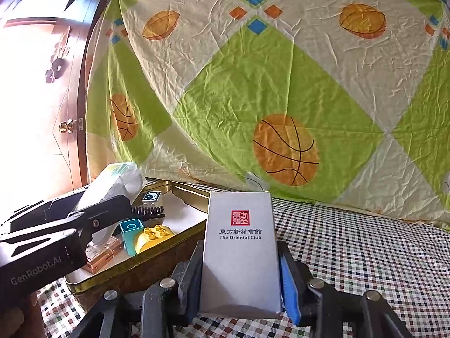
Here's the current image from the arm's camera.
Relative to the camera, the white Oriental Club box sits at a depth of 9.2 centimetres.
A grasp on the white Oriental Club box requires a jaw opening of about 4.0 centimetres.
